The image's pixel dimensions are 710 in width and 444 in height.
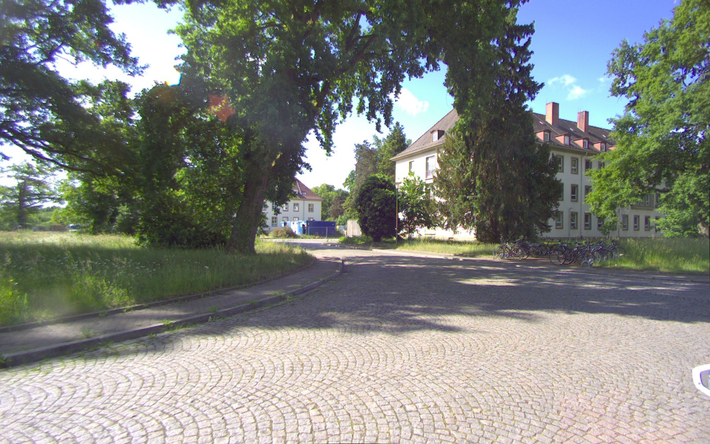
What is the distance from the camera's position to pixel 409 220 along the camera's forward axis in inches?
1508

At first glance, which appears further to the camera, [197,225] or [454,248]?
[454,248]

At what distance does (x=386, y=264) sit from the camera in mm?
15780

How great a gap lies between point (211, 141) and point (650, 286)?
18488 millimetres

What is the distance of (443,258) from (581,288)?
926cm

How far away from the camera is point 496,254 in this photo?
2144 centimetres

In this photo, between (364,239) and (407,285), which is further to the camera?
(364,239)

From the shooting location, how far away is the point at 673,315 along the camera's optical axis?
643 centimetres

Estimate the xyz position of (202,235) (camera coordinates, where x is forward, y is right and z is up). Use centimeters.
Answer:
(2195, -937, -62)

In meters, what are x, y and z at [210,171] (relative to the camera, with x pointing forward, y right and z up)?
(16.02, -6.47, 2.27)

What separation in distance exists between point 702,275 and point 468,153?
1765 centimetres

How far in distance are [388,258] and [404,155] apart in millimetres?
36339

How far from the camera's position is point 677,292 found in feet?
28.4

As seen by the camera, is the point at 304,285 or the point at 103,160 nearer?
the point at 304,285

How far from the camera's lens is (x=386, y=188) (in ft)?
114

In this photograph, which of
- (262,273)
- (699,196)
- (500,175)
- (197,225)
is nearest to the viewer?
(262,273)

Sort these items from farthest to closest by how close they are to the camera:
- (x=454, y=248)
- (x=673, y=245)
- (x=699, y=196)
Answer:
(x=699, y=196) > (x=454, y=248) > (x=673, y=245)

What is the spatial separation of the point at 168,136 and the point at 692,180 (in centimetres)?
3601

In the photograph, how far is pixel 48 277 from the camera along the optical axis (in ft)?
26.0

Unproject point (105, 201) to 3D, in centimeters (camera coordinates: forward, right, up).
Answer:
(3877, -2686, 242)

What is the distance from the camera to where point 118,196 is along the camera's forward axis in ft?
126

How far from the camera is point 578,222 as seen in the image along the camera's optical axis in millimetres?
48683

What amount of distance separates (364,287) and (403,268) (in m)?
4.52
